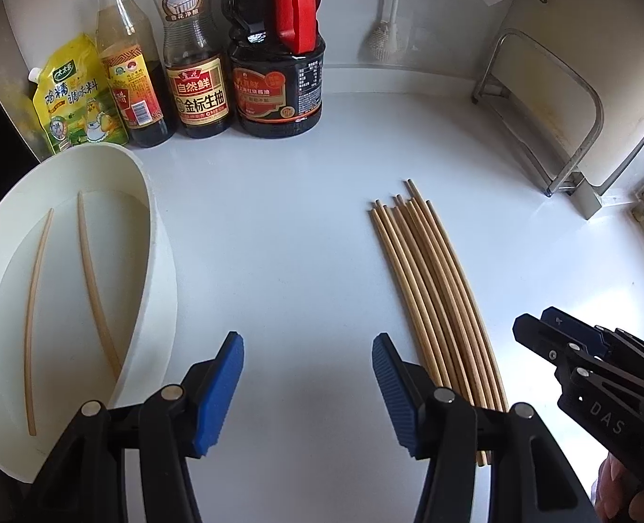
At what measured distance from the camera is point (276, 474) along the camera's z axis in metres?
0.155

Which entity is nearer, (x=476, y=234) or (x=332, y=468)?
(x=332, y=468)

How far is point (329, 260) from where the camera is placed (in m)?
0.234

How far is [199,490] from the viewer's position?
5.58 inches

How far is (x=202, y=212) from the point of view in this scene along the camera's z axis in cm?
25.0

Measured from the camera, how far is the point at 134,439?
5.8cm

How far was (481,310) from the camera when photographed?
0.222 m

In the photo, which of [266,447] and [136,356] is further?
[266,447]

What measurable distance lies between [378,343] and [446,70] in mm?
444

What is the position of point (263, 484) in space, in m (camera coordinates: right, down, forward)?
(-0.038, 0.154, 0.151)

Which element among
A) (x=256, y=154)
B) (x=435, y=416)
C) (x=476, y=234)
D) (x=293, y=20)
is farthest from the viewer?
(x=256, y=154)

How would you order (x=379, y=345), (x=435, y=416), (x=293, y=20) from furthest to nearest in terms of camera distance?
(x=293, y=20) → (x=379, y=345) → (x=435, y=416)

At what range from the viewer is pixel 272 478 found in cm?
15.4

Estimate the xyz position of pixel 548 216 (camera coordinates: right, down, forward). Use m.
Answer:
(0.296, -0.060, 0.286)

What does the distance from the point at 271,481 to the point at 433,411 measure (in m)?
0.150

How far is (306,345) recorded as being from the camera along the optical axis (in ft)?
0.660

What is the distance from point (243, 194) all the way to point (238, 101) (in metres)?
0.115

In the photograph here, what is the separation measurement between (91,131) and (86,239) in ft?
0.596

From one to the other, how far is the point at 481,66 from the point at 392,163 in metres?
0.294

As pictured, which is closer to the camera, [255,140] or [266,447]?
[266,447]

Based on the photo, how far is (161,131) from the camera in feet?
0.923

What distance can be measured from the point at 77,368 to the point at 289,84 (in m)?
0.311

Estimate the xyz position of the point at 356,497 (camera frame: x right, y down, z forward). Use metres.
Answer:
(0.027, 0.165, 0.150)
